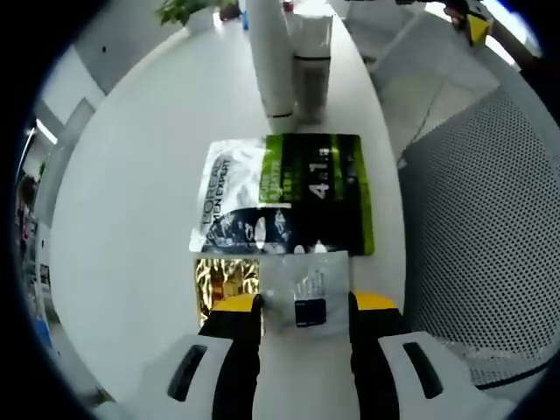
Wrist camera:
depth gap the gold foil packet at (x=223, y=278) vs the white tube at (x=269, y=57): 53 mm
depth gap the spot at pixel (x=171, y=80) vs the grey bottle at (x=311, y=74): 138 mm
